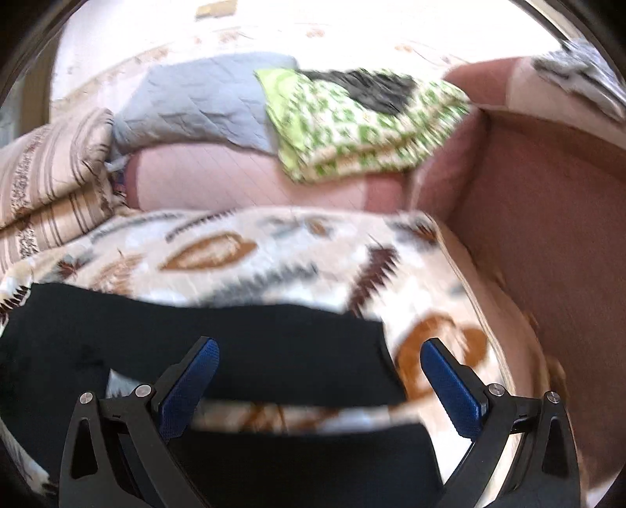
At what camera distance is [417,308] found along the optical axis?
0.303m

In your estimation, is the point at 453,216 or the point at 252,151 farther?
the point at 453,216

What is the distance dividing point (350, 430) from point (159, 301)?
0.890 ft

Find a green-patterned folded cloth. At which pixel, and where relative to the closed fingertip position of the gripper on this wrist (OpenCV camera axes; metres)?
(352, 129), offset (0.063, -0.308, 0.278)

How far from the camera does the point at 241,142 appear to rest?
48.3 centimetres

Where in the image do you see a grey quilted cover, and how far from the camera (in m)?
(195, 105), 0.427 m

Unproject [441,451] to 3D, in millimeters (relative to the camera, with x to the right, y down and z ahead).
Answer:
(108, 160, 146)

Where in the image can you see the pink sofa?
(547,215)

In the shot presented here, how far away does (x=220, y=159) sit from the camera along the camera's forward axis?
19.88 inches

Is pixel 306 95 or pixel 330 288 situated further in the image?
pixel 306 95

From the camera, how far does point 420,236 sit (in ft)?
1.545

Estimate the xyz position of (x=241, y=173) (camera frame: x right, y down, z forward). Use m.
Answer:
(-0.183, -0.226, 0.516)

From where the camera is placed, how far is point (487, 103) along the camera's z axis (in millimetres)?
355

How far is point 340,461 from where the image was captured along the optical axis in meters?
0.138

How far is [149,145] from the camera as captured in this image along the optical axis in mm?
489

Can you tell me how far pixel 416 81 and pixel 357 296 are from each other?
1.675 ft

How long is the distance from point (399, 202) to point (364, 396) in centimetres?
50.5

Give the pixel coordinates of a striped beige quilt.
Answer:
(51, 176)

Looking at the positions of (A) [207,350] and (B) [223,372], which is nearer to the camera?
(A) [207,350]

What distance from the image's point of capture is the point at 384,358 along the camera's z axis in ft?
0.731

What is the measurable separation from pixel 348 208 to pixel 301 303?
0.344m
